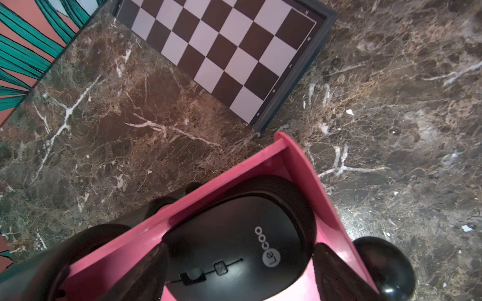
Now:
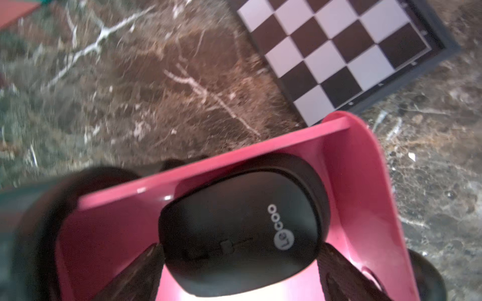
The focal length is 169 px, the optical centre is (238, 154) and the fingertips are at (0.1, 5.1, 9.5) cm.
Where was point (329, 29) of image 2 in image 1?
[235, 39]
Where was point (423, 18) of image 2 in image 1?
[300, 1]
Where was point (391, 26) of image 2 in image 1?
[280, 17]
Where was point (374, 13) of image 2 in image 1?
[263, 12]
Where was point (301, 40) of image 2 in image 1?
[217, 56]
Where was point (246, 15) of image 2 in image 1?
[167, 54]
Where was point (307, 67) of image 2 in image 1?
[229, 75]
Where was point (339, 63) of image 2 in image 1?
[252, 62]
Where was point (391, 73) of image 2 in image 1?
[295, 53]
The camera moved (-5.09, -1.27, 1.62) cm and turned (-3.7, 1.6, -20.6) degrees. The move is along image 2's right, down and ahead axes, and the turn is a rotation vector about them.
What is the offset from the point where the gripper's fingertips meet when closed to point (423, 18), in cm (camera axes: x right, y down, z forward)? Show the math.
Match in image 1: (300, 1)
Lens distortion: small
Without the rotation = (300, 1) rotated by (3.7, -1.6, 20.6) degrees = (352, 16)
Parallax in x = 352 - 423 = -71 px
Pixels from centre = 352 - 238 = 114 px
Depth = (focal length * move right - pixels from centre * move ahead) / parallax = (169 * (-5.09) - 114 * 1.62) / (-71) = (-860.21 - 184.68) / (-71) = -1044.89 / (-71) = 14.7 cm
Right of the camera ≈ 16.1 cm
Down from the camera ≈ -11.1 cm
Offset = (right, down, depth) - fingertips = (16.1, -11.1, 14.7) - (0.1, 5.1, 9.5) = (16.0, -16.2, 5.2) cm
Is that point where the fingertips would close? no
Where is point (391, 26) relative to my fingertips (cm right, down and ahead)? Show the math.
Match in image 1: (280, 17)
Lens distortion: small
Without the rotation = (280, 17) rotated by (3.7, -1.6, 20.6) degrees = (326, 24)
Parallax in x = 326 - 391 = -65 px
Pixels from centre = 326 - 238 = 88 px
Depth = (focal length * move right - pixels from centre * move ahead) / parallax = (169 * (-5.09) - 88 * 1.62) / (-65) = (-860.21 - 142.56) / (-65) = -1002.77 / (-65) = 15.4 cm
Right of the camera ≈ 14.0 cm
Down from the camera ≈ -11.0 cm
Offset = (right, down, depth) - fingertips = (14.0, -11.0, 15.4) - (0.1, 5.1, 9.5) = (13.9, -16.1, 5.9) cm
Is that point where the fingertips would close? no
